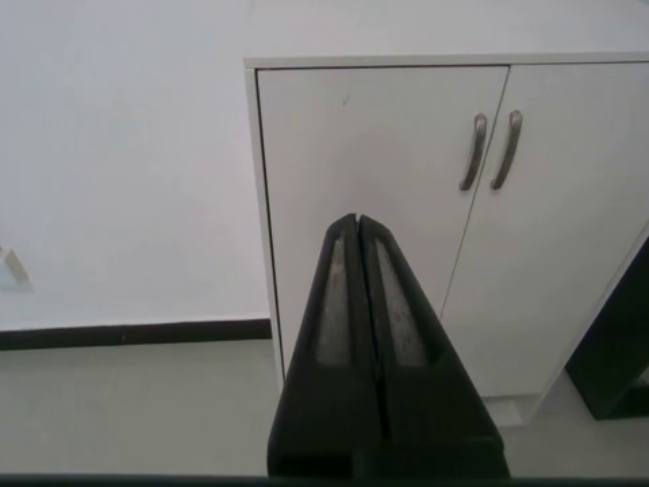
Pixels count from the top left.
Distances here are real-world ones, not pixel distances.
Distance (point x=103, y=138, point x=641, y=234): 37 inches
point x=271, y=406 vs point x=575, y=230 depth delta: 17 inches
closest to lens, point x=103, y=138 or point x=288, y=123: point x=288, y=123
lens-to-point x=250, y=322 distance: 46 inches
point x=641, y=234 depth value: 26 inches
